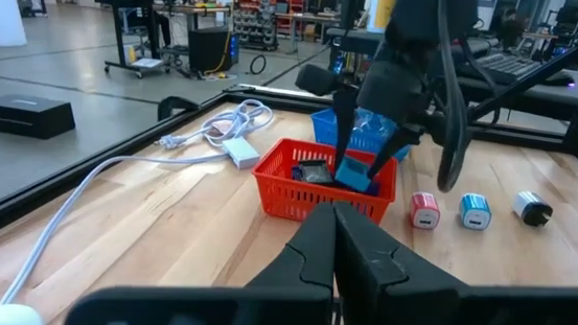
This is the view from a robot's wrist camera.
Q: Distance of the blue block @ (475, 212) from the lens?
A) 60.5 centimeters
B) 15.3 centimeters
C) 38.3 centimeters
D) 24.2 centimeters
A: C)
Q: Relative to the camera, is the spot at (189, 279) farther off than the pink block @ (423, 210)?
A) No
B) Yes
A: A)
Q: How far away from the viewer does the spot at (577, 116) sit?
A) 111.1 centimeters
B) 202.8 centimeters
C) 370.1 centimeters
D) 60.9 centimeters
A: D)
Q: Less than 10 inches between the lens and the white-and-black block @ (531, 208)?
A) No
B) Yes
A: A)
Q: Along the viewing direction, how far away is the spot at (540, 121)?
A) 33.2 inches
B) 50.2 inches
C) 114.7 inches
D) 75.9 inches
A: A)
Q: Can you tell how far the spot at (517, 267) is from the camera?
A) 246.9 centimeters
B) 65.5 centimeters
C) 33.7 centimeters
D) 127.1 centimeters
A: C)
